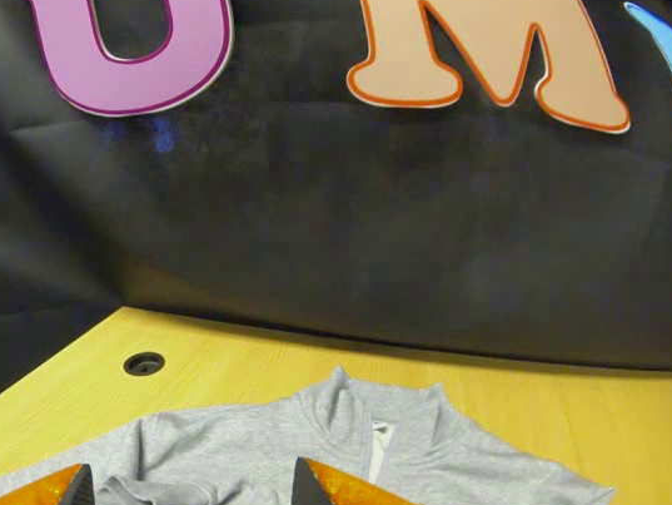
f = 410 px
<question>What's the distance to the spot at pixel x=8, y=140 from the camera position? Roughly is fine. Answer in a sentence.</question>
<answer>Relative to the camera, the spot at pixel x=8, y=140 sits at a depth of 15 inches.</answer>
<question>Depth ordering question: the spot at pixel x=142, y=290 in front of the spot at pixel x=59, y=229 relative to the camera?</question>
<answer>no</answer>
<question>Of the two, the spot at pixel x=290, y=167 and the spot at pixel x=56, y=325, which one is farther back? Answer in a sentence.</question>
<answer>Given the spot at pixel x=290, y=167 and the spot at pixel x=56, y=325, the farther one from the lens is the spot at pixel x=56, y=325.</answer>
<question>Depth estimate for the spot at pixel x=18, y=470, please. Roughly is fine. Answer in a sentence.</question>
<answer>The estimated depth of the spot at pixel x=18, y=470 from the camera is 9 inches.</answer>
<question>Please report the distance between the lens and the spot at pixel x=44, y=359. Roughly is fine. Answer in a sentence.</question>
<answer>Relative to the camera, the spot at pixel x=44, y=359 sits at a depth of 21 inches.</answer>
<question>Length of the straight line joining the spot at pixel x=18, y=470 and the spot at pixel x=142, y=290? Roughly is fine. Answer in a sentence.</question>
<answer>The straight-line distance between the spot at pixel x=18, y=470 and the spot at pixel x=142, y=290 is 14 inches.</answer>
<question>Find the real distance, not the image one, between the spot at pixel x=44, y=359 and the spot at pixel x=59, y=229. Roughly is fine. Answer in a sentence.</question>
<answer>Measured point to point, the spot at pixel x=44, y=359 and the spot at pixel x=59, y=229 are 11 inches apart.</answer>
